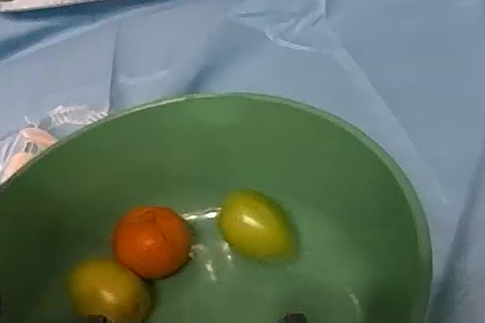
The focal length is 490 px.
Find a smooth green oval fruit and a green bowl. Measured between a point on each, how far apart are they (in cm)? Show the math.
Smooth green oval fruit: at (252, 220), depth ≈ 25.1 cm
Green bowl: at (358, 278), depth ≈ 22.3 cm
Gap across the image ≈ 5.6 cm
Depth gap = 25.1 - 22.3 = 2.8 cm
Straight-line distance = sqrt(gap across the image^2 + depth gap^2) = sqrt(5.6^2 + 2.8^2) = 6.3 cm
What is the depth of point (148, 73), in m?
0.428
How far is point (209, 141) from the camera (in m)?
0.263
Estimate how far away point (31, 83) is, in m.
0.485
